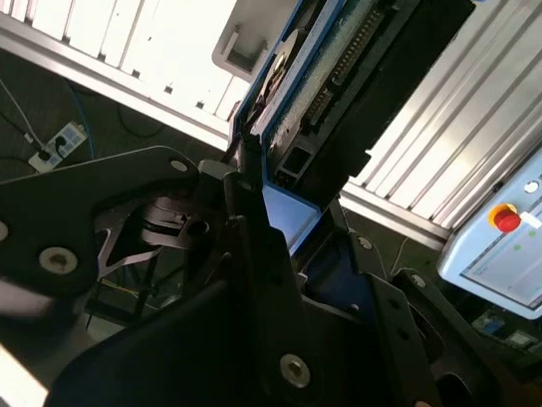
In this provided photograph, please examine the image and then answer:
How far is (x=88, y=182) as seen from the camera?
0.084 metres

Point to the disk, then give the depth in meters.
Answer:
[339, 76], 0.112 meters

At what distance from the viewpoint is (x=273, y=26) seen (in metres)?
0.416

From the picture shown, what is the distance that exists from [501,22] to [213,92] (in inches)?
12.89

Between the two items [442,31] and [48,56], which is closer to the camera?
[442,31]

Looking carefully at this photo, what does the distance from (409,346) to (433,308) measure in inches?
1.18

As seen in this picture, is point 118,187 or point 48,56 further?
point 48,56

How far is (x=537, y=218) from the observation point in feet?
1.766

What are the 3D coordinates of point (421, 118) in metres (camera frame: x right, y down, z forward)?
(0.185, -0.105, 0.491)

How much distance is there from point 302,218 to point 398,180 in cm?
44.3

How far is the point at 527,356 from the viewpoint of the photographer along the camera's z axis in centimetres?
195.3

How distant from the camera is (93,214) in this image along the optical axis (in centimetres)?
7.9

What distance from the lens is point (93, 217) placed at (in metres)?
0.079

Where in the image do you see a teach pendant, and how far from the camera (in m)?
(528, 235), 0.554 m

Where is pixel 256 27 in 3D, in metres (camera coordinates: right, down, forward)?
(-0.016, -0.187, 0.418)

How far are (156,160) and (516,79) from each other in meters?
0.505

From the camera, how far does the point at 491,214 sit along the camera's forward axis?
531 millimetres

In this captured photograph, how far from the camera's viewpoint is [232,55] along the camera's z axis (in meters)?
0.409

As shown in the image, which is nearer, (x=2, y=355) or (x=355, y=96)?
(x=2, y=355)
